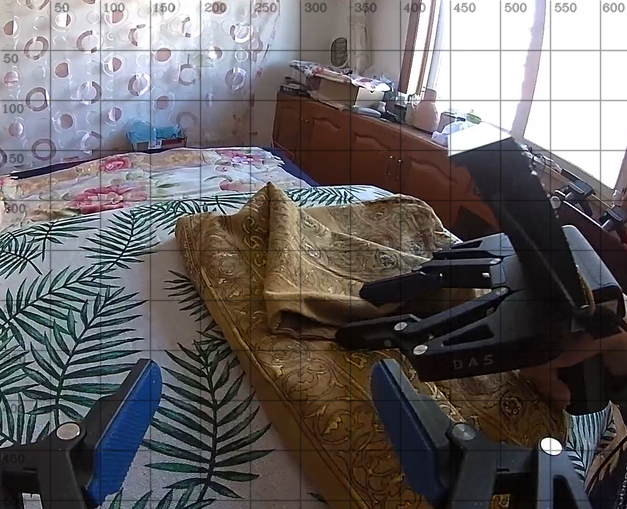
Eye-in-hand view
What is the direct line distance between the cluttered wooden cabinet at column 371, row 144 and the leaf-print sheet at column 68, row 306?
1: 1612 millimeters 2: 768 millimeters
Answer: 1
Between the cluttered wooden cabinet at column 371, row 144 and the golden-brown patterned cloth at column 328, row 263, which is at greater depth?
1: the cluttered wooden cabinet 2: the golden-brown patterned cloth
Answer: 1
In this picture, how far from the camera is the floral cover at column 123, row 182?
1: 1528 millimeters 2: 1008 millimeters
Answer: 2
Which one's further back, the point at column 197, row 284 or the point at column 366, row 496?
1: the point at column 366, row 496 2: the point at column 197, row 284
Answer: 2
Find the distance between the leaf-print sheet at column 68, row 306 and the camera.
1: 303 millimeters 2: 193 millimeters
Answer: 2
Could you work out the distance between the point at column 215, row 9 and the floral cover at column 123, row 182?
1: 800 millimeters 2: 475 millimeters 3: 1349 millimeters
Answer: 3
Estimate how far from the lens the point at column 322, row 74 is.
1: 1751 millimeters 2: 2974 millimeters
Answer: 1
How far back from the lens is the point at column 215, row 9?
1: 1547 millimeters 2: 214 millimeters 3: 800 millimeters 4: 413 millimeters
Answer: 1
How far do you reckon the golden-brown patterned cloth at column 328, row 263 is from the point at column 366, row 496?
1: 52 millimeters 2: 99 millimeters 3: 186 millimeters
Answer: 3
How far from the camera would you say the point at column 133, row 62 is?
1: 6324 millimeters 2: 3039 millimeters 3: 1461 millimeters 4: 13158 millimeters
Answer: 3
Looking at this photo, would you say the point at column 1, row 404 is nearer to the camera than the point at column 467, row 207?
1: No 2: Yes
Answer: 2
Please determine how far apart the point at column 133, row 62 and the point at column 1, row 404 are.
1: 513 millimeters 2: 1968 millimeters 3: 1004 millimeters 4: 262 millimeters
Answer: 2
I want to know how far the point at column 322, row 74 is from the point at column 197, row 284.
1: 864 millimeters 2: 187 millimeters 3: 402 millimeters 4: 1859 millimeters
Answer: 4
